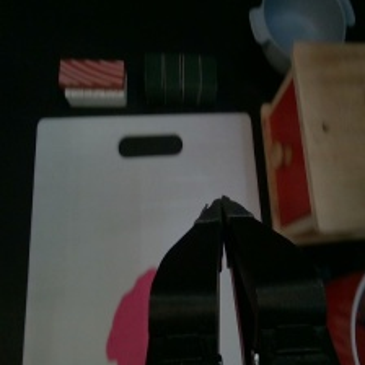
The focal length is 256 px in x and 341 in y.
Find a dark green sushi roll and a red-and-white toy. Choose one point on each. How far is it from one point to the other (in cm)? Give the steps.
Dark green sushi roll: pixel (179, 77), depth ≈ 35.0 cm
Red-and-white toy: pixel (93, 77), depth ≈ 33.3 cm
Offset in the image plane ≈ 11.2 cm
Depth offset = 35.0 - 33.3 = 1.7 cm
Distance = √(offset in the image plane² + depth offset²) = √(11.2² + 1.7²) = 11.3 cm
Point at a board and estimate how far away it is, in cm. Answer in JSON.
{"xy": [98, 204], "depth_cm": 32.2}
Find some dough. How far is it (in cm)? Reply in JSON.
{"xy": [140, 325], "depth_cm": 29.8}
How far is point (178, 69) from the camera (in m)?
0.35
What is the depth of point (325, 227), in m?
0.25
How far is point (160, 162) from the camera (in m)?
0.35
